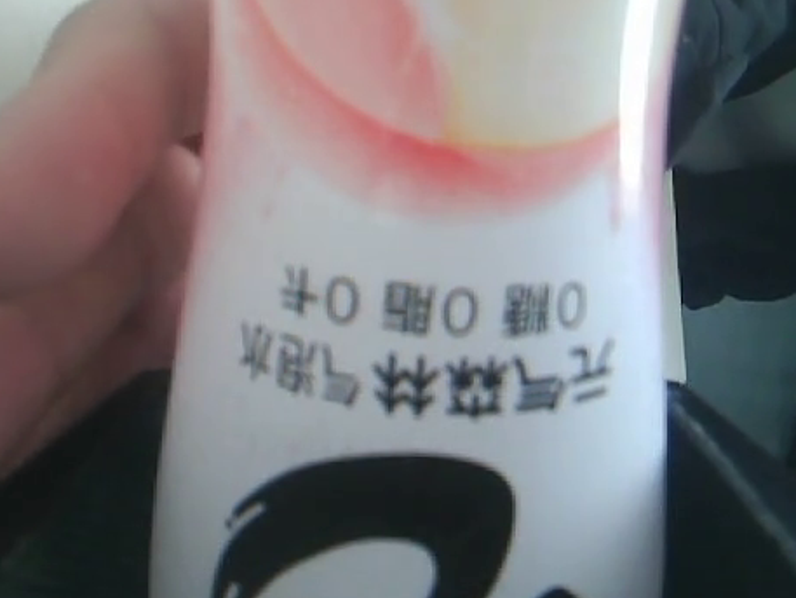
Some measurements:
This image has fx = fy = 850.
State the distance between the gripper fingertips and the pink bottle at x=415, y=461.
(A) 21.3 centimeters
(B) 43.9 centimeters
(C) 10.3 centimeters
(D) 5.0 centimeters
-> D
